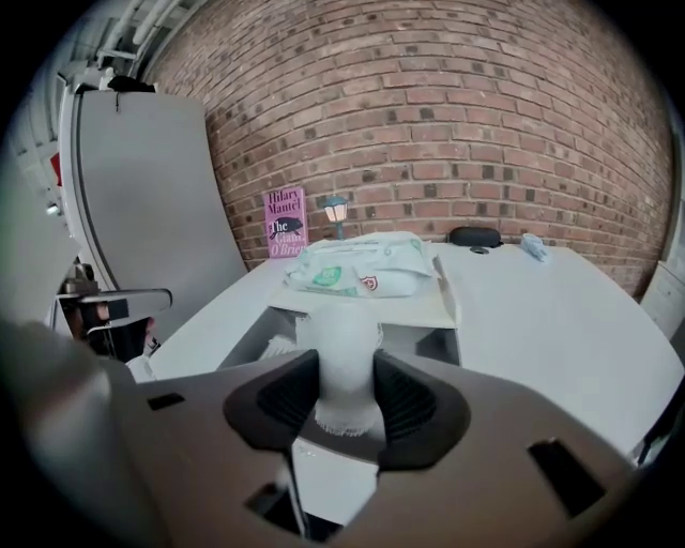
The spot at 466,153 appears at a camera distance of 0.34 metres.
Between the spot at 473,288 and the spot at 425,379, the one closer to the camera is the spot at 425,379.
Straight-line distance, the spot at 489,222 to the spot at 358,160: 0.47 metres.
